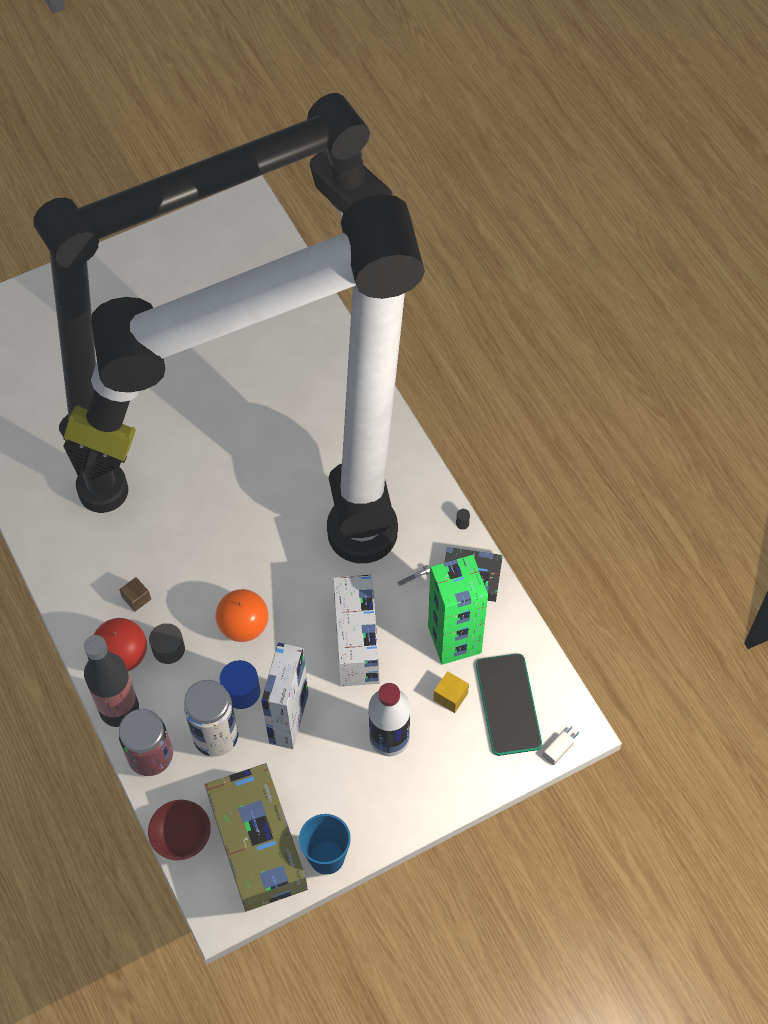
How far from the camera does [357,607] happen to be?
249.4 cm

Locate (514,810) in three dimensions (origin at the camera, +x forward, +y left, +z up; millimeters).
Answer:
(3071, -237, -542)

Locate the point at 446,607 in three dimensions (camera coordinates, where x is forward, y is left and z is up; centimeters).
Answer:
(236.5, -8.7, -13.4)

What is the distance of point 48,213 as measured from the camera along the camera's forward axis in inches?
83.74

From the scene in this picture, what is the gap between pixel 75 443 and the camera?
229.1cm

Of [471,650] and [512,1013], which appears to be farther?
[512,1013]

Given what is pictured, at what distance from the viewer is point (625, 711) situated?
3.161 m

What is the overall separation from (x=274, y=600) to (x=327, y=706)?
0.635 feet

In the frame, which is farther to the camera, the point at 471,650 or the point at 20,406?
the point at 20,406

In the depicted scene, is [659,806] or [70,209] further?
[659,806]

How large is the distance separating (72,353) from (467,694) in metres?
0.764

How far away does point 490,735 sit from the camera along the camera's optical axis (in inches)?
97.70

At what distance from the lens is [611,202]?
3730 mm

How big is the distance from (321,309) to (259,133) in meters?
1.118

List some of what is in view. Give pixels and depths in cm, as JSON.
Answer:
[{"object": "cup", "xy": [325, 842], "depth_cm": 241.0}, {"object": "block", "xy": [451, 692], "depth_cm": 248.2}]

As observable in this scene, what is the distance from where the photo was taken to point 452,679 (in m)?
2.492

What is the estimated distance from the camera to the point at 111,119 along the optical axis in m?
3.851

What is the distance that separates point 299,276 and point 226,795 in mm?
776
